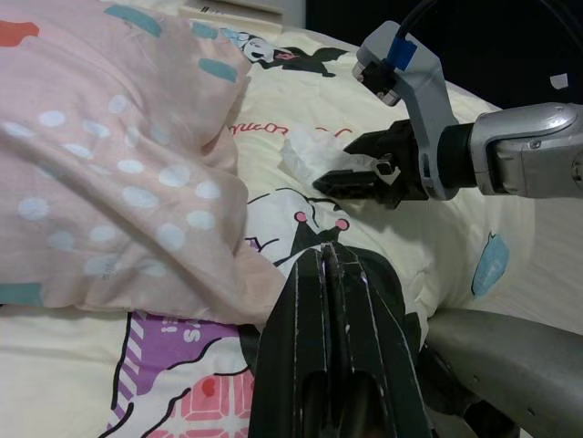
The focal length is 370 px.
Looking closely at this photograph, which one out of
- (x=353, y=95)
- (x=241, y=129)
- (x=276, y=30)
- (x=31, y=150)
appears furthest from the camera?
(x=276, y=30)

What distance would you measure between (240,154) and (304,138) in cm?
7.4

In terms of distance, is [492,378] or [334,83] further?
[334,83]

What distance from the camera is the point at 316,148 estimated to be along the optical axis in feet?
1.248

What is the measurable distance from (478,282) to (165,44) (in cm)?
40.9

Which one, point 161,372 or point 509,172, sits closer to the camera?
point 161,372

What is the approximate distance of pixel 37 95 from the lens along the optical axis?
200 mm

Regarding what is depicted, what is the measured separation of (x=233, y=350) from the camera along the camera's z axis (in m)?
0.216

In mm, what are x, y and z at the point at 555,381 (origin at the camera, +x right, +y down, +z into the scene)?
(189, 118, 274)

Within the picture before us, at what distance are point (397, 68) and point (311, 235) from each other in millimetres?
133

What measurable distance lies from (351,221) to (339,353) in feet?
0.839

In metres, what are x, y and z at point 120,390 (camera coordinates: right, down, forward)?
(-0.094, 0.090, 0.197)

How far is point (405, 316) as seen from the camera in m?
0.303

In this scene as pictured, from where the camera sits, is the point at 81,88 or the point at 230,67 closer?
the point at 81,88

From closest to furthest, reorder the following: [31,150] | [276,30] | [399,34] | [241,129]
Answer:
[31,150], [399,34], [241,129], [276,30]

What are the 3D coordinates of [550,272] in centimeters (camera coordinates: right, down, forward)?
(60.1, 12.2, 88.1)

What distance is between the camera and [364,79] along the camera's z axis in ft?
0.815

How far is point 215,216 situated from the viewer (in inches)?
7.83

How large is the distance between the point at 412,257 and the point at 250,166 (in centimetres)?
16.9

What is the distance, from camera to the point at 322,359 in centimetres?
6.7

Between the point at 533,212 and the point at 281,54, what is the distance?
1.400 ft

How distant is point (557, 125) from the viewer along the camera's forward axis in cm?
22.7

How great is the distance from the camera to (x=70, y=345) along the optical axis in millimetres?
210
